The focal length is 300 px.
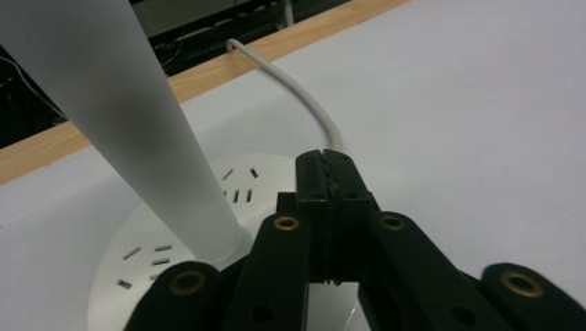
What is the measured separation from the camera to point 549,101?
0.639 feet

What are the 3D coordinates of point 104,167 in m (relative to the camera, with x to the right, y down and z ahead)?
(-0.137, 0.002, 0.217)

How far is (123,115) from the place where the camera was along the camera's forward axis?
65mm

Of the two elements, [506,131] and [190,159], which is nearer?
[190,159]

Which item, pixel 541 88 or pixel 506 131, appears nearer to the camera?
pixel 506 131

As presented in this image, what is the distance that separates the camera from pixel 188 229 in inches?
3.83

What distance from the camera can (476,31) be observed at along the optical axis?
10.60 inches

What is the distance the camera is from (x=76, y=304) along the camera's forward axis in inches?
5.85

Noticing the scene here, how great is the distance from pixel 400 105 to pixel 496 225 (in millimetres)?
103

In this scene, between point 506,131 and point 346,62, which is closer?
point 506,131

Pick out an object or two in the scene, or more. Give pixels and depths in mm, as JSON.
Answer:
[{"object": "upright stem", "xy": [131, 117], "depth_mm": 66}]

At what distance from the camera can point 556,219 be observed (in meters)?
0.141

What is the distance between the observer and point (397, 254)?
0.060 metres

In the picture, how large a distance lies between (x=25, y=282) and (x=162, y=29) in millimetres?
1687

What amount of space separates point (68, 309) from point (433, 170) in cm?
20.6

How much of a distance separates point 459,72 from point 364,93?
76 mm

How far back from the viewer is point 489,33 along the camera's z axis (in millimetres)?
262

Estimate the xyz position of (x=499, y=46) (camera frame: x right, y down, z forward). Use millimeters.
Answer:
(173, -99, 247)
